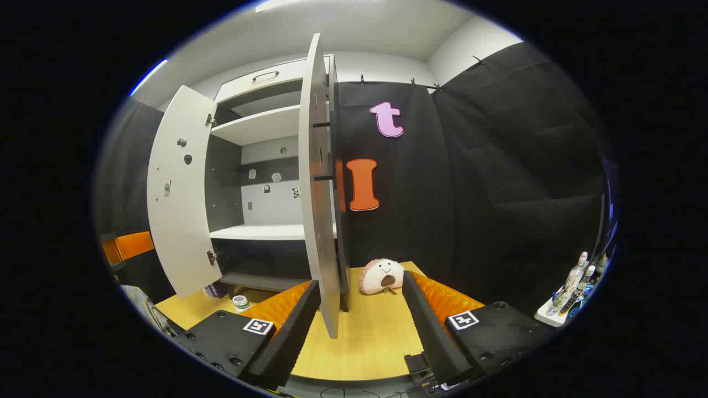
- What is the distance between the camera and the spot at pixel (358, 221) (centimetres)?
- 93.0 centimeters.
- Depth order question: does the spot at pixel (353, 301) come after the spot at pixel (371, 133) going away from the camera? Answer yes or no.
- No.
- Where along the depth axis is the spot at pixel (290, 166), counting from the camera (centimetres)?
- 76.1 centimeters.
